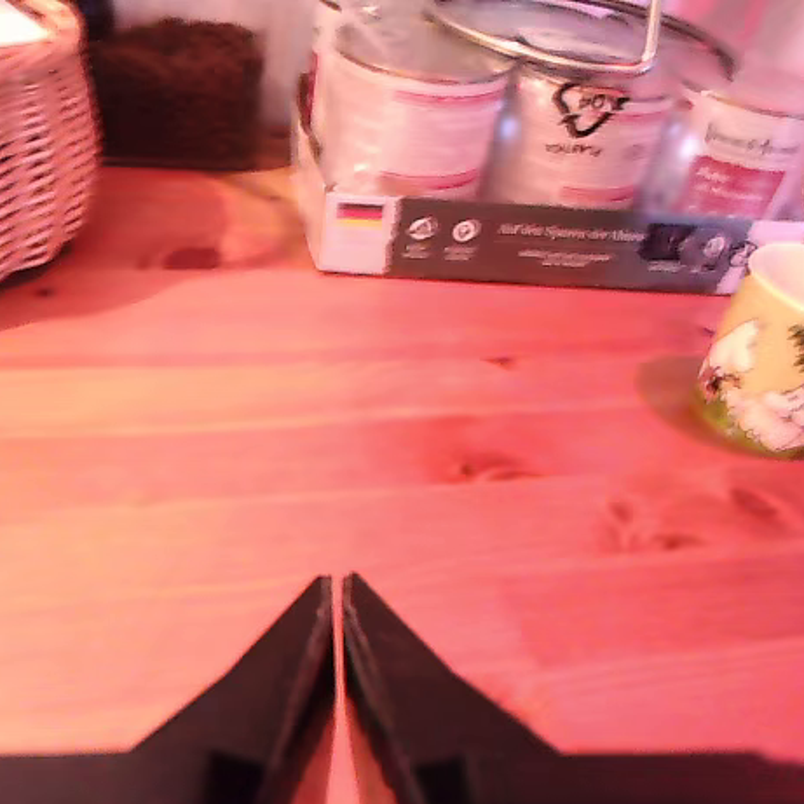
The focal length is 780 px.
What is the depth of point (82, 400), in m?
0.367
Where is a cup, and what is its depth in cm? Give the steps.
Location: (780, 349)
Edges: (775, 243), (775, 456)
Size in the image = 456 - 243 = 213 px
Actual size ≈ 10.6 cm
Distance from the camera = focal length * actual size / size in the image = 780 * 10.6 / 213 = 38.8 cm
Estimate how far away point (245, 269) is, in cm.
47.5
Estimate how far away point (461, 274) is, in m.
0.488
